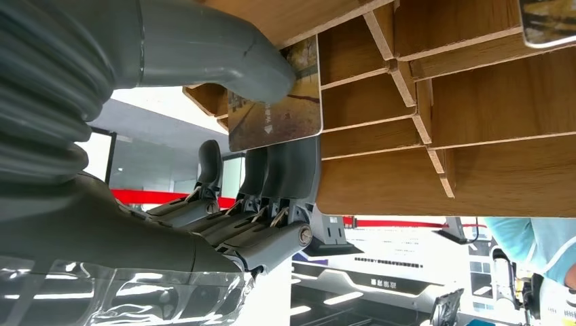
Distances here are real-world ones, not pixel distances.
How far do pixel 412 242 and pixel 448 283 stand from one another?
3.048ft

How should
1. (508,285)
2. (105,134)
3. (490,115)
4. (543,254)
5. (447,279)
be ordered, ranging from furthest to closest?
1. (447,279)
2. (105,134)
3. (508,285)
4. (543,254)
5. (490,115)

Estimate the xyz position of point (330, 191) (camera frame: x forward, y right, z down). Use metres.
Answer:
(0.223, 0.033, 0.019)

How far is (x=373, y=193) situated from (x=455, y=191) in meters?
0.050

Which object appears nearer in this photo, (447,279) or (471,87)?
(471,87)

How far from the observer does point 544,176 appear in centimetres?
14.8

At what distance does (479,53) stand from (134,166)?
141.29 inches

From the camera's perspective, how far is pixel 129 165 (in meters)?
3.192

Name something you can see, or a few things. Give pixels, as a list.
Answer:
- brown printed room key card (275, 119)

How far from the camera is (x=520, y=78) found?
0.407 ft

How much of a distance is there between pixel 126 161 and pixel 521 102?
355.3cm

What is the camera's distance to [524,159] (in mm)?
155

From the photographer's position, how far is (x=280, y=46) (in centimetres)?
11.6

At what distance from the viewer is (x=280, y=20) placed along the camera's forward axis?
115mm

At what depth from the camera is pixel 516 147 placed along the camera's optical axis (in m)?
0.158

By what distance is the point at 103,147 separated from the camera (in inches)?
113.52

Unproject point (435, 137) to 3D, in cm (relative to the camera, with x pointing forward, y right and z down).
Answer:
(13.8, 7.0, -1.4)

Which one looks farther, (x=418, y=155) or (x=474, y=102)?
(x=418, y=155)
